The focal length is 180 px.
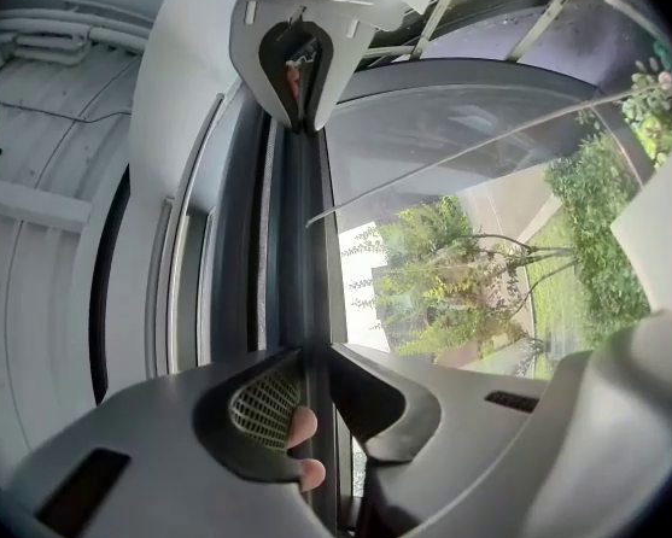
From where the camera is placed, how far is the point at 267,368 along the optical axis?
71 mm

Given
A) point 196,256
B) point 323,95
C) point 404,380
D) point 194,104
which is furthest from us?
point 196,256

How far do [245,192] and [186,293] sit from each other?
0.716 metres

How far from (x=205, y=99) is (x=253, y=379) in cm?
51.9

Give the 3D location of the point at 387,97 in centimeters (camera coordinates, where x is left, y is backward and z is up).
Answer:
(-10.5, -25.3, 31.8)

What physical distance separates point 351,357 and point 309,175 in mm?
127

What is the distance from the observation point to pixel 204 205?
0.620m

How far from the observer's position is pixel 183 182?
203mm

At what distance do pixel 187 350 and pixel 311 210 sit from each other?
789 millimetres

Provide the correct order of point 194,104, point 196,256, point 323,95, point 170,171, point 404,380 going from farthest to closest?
1. point 196,256
2. point 170,171
3. point 194,104
4. point 323,95
5. point 404,380

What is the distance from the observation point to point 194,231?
0.649m

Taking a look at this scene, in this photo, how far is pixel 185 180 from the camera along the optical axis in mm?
203

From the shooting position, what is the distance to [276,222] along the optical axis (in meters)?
0.124

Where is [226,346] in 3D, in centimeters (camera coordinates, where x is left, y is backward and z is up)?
(7.8, -11.4, -5.8)

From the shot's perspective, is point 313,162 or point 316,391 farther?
point 313,162

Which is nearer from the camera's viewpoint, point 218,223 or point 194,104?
point 218,223

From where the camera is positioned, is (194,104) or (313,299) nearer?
(313,299)

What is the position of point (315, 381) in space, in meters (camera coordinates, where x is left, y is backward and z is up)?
(0.012, -0.107, -0.073)

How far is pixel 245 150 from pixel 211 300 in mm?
136

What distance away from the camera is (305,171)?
0.420ft

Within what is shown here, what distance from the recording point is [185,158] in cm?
38.3

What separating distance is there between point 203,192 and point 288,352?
0.722 metres

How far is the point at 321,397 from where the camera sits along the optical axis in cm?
10.5
